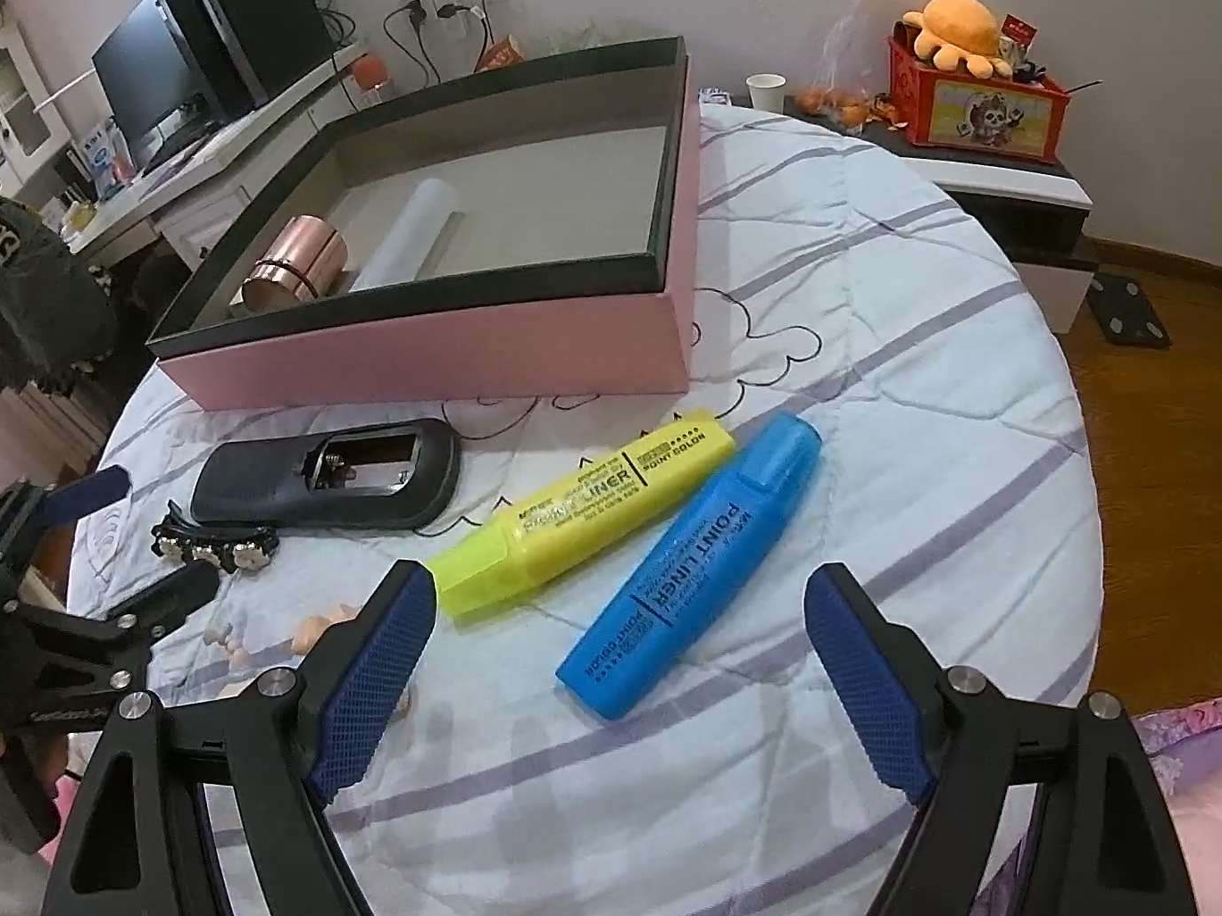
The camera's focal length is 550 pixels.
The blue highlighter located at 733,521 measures 1.0 in across.
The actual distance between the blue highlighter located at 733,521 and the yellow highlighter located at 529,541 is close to 2.3 in.
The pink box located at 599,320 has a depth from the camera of 6.7 in.
